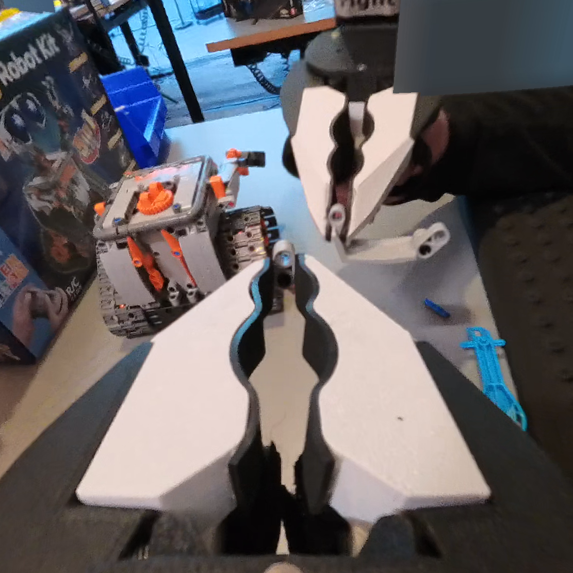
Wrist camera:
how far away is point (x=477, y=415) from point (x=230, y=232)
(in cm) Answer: My estimate is 29.4 centimeters.
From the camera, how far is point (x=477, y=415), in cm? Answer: Estimated at 7.5 centimeters.
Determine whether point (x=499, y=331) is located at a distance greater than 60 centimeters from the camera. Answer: nope
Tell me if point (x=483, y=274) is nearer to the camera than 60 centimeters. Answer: yep
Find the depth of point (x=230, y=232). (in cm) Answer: That's 35.0 centimeters.
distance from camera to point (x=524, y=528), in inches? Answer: Roughly 2.3 inches from the viewpoint.
